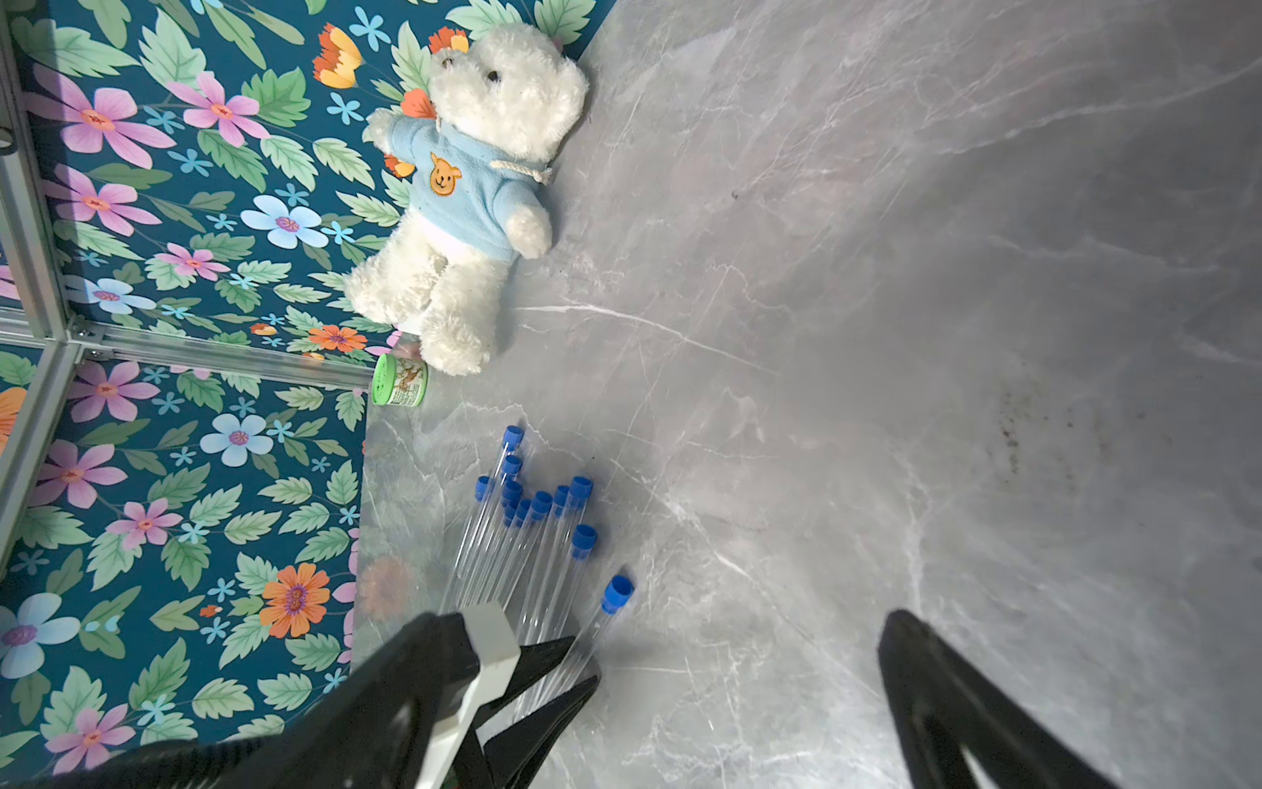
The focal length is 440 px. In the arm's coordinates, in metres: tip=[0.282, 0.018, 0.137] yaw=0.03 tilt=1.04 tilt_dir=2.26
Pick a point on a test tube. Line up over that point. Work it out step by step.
Test tube: at (567, 672)
Spot straight below the gripper: (881, 586)
Error right in the image ≈ -0.221 m
Error up in the image ≈ -0.073 m
Image right, in the arm's axes = (cos(yaw), sin(yaw)) = (cos(0.03), sin(0.03)) = (1.000, 0.030)
Image up, in the arm's axes = (-sin(yaw), cos(yaw)) = (-0.030, 1.000)
Move = error right * image right + error up * image up = -0.221 * (1.000, 0.030) + (-0.073) * (-0.030, 1.000) = (-0.219, -0.080) m
New position = tip + move = (0.282, 0.018) + (-0.219, -0.080) = (0.063, -0.062) m
Distance to move = sqrt((-0.219)^2 + (-0.080)^2) = 0.233 m
Already lined up (within 0.02 m)? 0.233 >= 0.02, so no
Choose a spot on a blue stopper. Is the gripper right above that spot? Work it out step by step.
Blue stopper: at (620, 587)
Spot straight below the gripper: (881, 586)
Error right in the image ≈ -0.157 m
Error up in the image ≈ -0.015 m
Image right, in the arm's axes = (cos(yaw), sin(yaw)) = (cos(0.03), sin(0.03)) = (1.000, 0.030)
Image up, in the arm's axes = (-sin(yaw), cos(yaw)) = (-0.030, 1.000)
Move = error right * image right + error up * image up = -0.157 * (1.000, 0.030) + (-0.015) * (-0.030, 1.000) = (-0.157, -0.020) m
New position = tip + move = (0.282, 0.018) + (-0.157, -0.020) = (0.125, -0.002) m
Distance to move = sqrt((-0.157)^2 + (-0.020)^2) = 0.158 m
Lined up (within 0.02 m)? 0.158 >= 0.02, so no
